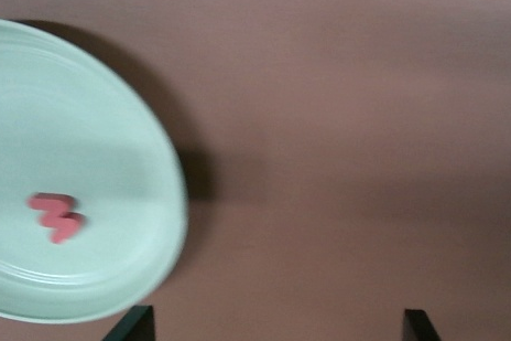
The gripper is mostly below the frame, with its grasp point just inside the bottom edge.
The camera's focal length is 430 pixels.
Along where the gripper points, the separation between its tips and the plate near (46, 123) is 0.10 metres.
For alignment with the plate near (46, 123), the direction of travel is left.
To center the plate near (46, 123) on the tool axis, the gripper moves 0.15 metres left and 0.08 metres up.
